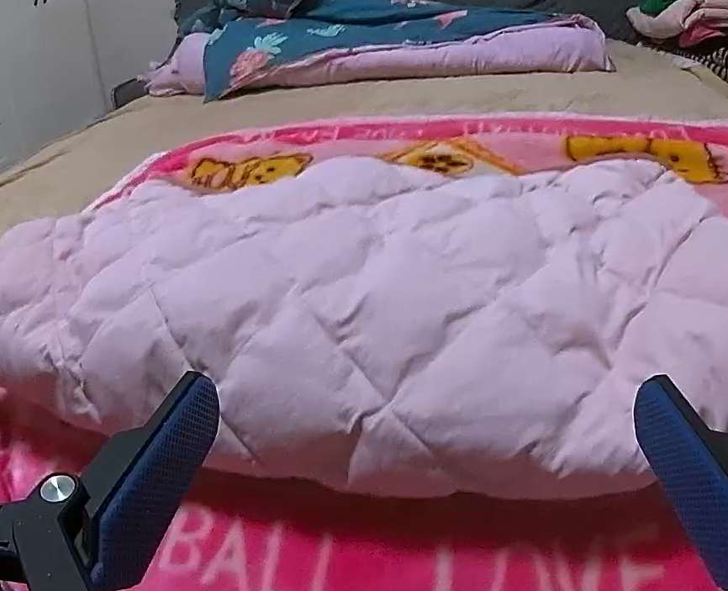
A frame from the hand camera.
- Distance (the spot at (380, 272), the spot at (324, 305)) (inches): 1.4
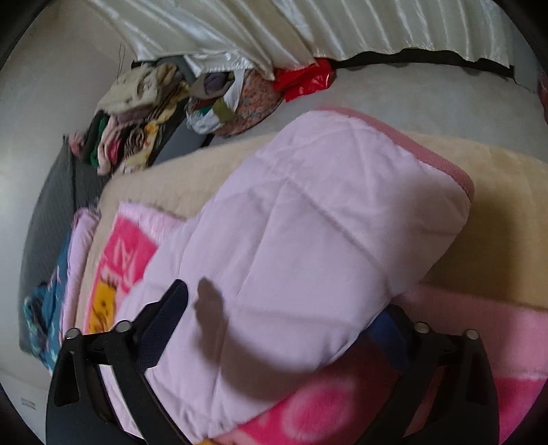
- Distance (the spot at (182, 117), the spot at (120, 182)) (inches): 28.5
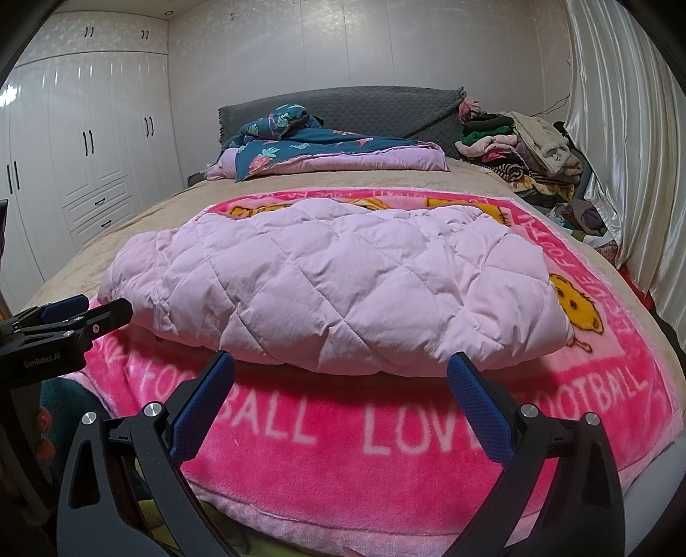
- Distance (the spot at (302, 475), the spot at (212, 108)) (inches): 117.2
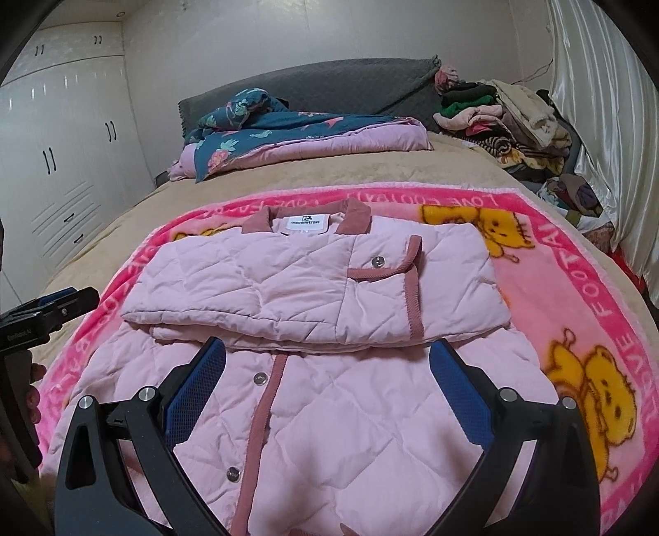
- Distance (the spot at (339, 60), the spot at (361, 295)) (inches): 81.6
